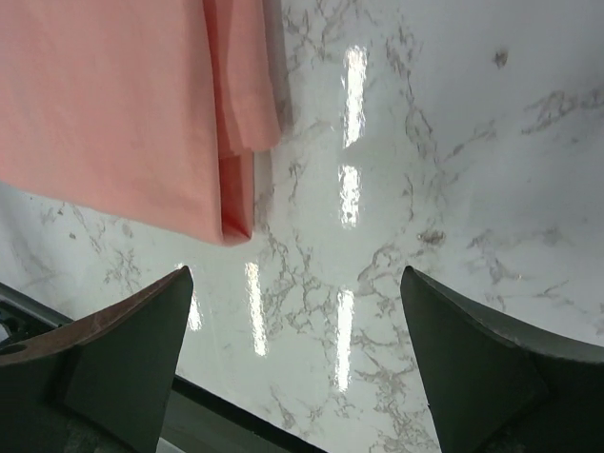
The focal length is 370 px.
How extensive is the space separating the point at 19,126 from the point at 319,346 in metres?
0.257

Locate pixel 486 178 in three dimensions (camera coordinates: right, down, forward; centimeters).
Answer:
(8.0, -2.1, 16.1)

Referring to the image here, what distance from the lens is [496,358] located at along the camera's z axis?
79 mm

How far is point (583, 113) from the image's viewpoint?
0.136 meters

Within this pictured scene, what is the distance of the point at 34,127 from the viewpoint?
24.4cm

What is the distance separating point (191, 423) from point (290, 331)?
0.238 metres

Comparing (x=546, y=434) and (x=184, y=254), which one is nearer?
(x=546, y=434)

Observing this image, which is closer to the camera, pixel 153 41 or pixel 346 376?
pixel 153 41

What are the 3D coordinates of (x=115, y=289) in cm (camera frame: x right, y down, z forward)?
(-18.5, 6.3, 36.7)

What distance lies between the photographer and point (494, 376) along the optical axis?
0.262 feet

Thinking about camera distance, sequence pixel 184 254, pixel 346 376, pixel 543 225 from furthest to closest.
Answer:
pixel 184 254
pixel 346 376
pixel 543 225

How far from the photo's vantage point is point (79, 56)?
0.665 ft

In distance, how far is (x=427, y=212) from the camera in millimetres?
181

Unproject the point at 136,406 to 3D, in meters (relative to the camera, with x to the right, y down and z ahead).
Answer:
(-0.045, 0.049, 0.099)

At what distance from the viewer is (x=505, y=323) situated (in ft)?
0.297

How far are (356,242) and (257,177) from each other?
2.73 inches

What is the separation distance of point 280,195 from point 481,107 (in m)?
0.113

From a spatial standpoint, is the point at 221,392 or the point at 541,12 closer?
the point at 541,12

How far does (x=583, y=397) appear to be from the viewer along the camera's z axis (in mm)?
55

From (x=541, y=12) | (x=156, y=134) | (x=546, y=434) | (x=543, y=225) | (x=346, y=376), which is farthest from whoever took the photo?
(x=346, y=376)

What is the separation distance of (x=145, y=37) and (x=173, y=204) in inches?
3.34

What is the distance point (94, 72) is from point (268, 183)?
4.40 inches

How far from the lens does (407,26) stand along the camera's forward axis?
15.0 centimetres
